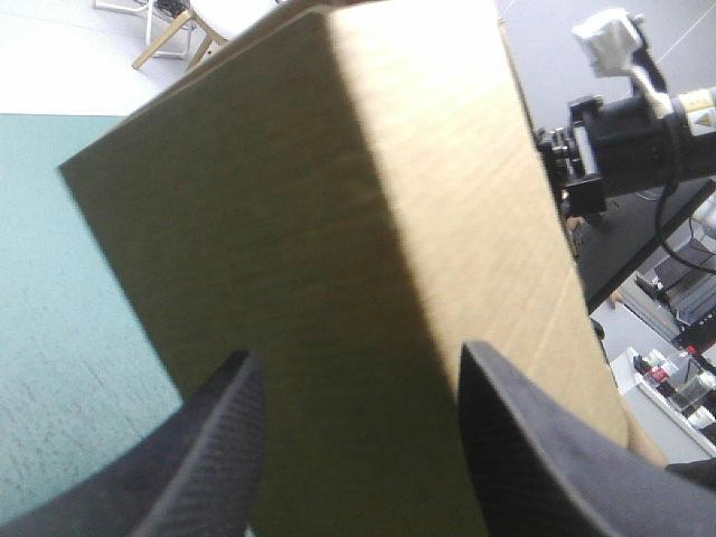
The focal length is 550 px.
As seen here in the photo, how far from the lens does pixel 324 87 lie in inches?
4.31

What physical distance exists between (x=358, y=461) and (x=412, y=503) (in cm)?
1.6

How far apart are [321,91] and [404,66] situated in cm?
2.7

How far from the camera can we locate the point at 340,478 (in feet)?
0.461

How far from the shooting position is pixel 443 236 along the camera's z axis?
5.11 inches

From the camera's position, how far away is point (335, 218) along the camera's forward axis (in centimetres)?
11.8

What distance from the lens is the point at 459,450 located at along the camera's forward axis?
0.125 metres

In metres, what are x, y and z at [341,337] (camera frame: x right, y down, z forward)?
(-0.003, 0.022, 0.127)

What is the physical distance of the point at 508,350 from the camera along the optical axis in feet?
0.501

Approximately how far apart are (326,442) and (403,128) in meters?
0.079

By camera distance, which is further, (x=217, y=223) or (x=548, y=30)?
(x=548, y=30)

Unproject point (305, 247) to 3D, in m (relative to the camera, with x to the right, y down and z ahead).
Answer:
(-0.011, 0.002, 0.123)

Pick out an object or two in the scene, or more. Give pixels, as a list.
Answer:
- small pale label (696,105)

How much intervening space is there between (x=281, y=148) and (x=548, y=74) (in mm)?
3254

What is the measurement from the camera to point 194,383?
15.0 cm

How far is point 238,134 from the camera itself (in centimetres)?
12.0

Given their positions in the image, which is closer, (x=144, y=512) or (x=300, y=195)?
(x=144, y=512)

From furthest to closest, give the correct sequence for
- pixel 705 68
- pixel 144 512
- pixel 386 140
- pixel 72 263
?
pixel 705 68 > pixel 72 263 > pixel 386 140 > pixel 144 512
